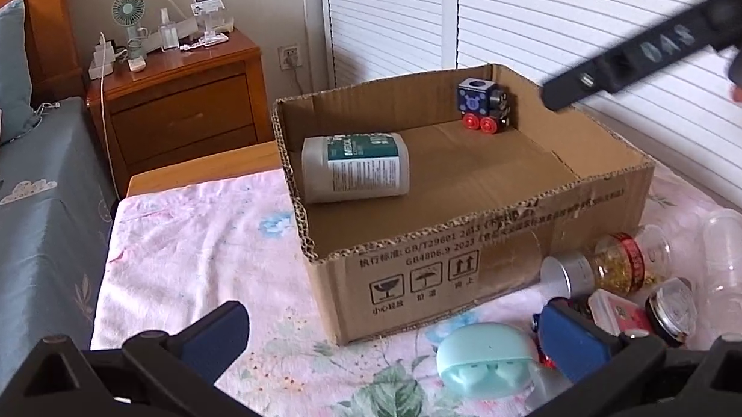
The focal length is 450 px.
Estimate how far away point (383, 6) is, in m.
1.144
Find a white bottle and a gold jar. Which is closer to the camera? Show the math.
White bottle: at (356, 167), depth ~ 34.3 cm
Gold jar: at (620, 262), depth ~ 26.8 cm
Depths: 26.8 < 34.3
Closer to the camera: gold jar
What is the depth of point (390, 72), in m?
1.232
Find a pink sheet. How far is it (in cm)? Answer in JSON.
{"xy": [201, 253], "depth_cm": 35.2}
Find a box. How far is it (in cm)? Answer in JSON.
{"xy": [460, 241], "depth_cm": 25.5}
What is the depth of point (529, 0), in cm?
67.2
